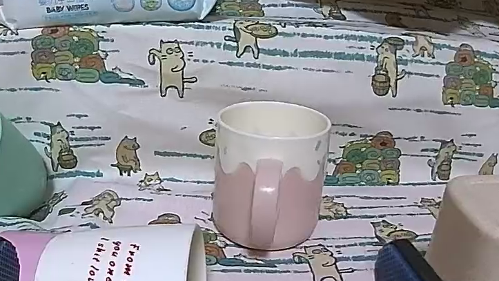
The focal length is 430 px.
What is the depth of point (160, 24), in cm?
36.5
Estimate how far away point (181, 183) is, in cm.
38.9
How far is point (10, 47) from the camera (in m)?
0.37
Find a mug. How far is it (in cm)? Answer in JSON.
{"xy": [270, 146], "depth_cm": 26.7}
